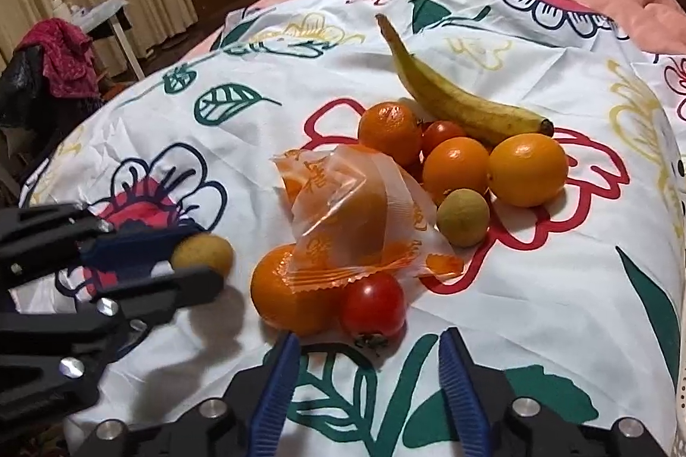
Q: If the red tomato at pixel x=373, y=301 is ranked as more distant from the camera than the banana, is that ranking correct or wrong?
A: wrong
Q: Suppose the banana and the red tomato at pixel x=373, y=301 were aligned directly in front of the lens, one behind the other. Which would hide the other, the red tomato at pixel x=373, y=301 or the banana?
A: the red tomato
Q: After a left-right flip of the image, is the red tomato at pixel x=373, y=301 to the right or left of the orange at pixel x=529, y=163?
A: right
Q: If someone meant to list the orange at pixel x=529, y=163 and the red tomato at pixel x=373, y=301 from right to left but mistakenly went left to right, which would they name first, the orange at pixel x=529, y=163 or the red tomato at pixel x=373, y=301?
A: the red tomato
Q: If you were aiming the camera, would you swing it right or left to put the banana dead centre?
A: right
